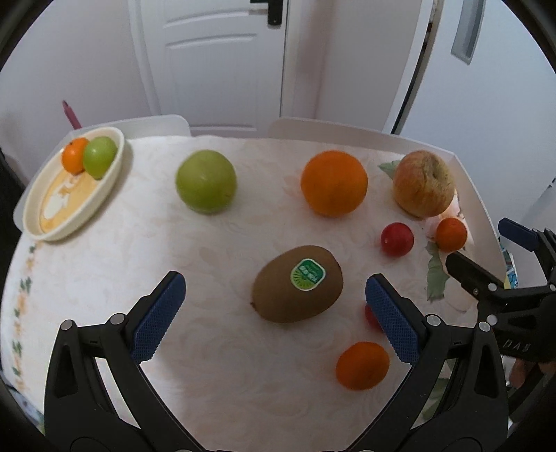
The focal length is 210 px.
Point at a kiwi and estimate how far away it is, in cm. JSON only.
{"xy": [297, 283], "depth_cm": 12.2}
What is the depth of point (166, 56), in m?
0.788
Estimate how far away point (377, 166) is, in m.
0.240
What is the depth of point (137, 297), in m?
0.139
